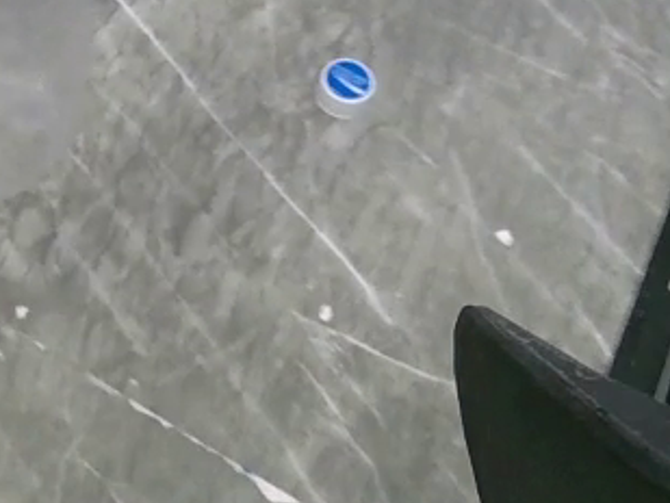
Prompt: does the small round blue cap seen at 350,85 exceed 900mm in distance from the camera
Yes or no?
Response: No.

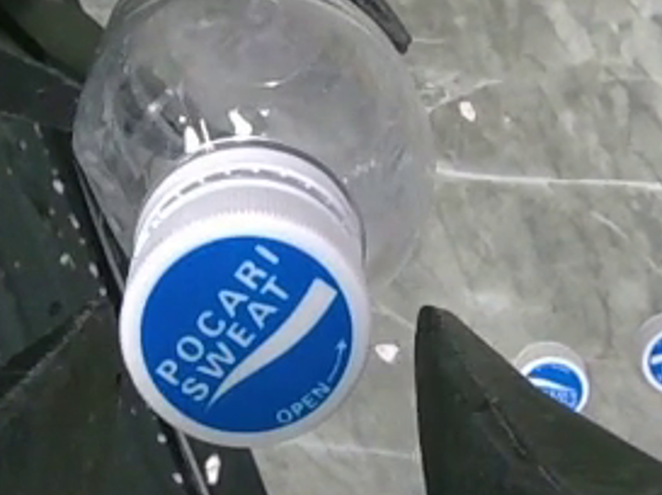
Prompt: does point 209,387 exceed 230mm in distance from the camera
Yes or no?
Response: No.

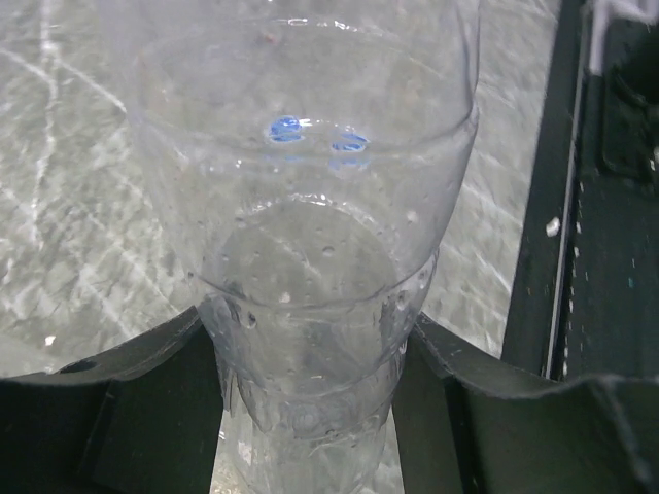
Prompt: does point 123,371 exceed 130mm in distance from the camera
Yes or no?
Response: No.

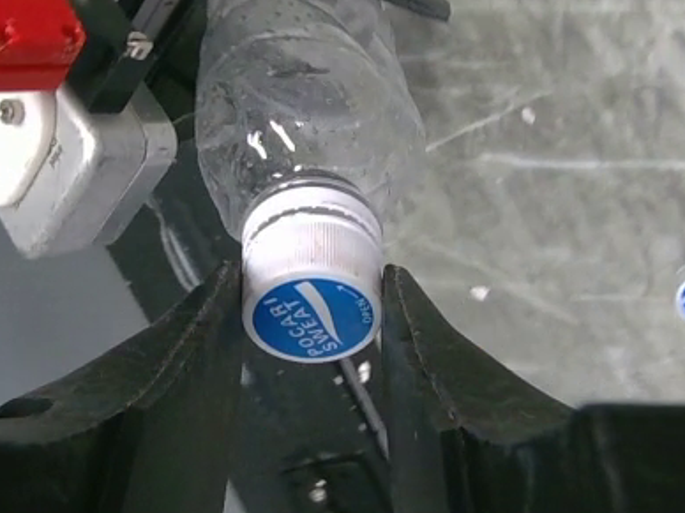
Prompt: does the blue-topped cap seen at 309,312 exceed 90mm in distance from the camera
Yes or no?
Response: Yes.

